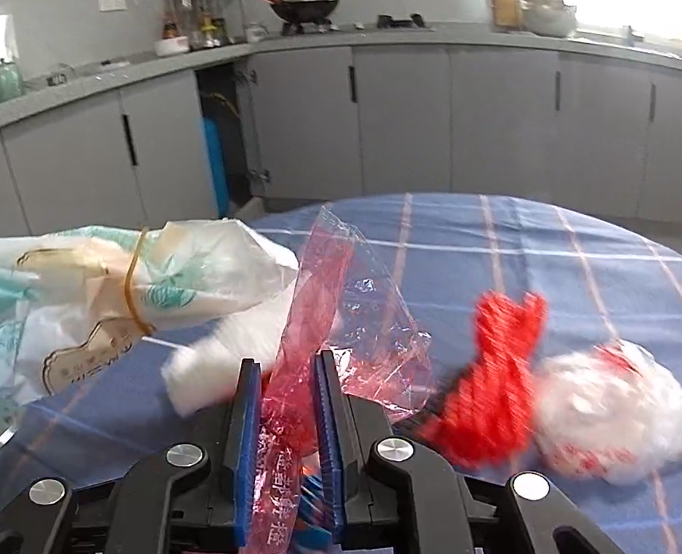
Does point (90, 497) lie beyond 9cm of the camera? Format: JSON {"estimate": false}
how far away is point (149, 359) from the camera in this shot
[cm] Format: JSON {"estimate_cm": 30}
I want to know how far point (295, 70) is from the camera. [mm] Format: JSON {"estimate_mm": 1679}
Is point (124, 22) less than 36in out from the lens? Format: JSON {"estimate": false}
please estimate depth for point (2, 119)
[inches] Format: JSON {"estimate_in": 26}
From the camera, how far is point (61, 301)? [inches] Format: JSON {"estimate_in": 6}
